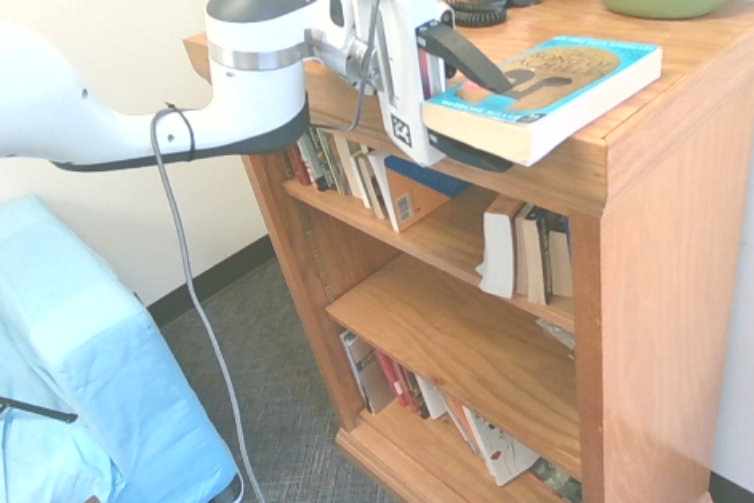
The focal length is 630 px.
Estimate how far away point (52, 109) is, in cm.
50.5
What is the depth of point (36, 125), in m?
0.502
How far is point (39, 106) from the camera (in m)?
0.496
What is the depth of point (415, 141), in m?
0.643
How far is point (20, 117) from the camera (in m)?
0.490
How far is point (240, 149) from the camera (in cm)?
65.6
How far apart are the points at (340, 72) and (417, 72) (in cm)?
9.9
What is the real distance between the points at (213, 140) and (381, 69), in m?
0.186
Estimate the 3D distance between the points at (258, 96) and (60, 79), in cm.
17.4
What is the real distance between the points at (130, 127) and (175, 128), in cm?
4.1
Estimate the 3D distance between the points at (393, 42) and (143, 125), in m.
0.256
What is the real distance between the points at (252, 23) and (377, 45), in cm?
11.7
